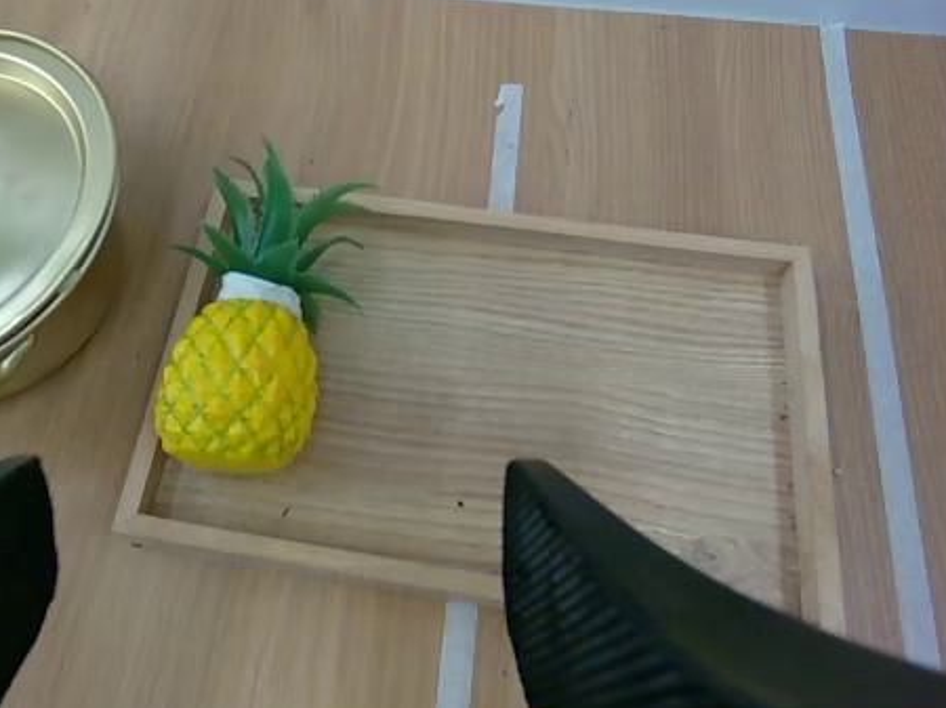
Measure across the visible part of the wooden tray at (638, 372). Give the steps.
Physical size ≈ 15.8 cm
Edges: (474, 601), (520, 217)
Size in pixels = √((520 - 474)² + (601 - 217)²) = 387 px
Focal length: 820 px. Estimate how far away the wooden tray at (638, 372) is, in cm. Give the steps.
Depth = focal length · physical size / size in pixels = 820 · 15.8 / 387 = 33.5 cm
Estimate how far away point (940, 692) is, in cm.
5.7
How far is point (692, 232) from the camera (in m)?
0.374
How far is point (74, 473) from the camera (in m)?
0.338
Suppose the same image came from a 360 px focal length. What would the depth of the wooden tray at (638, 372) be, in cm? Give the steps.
Depth = focal length · physical size / size in pixels = 360 · 15.8 / 387 = 14.7 cm
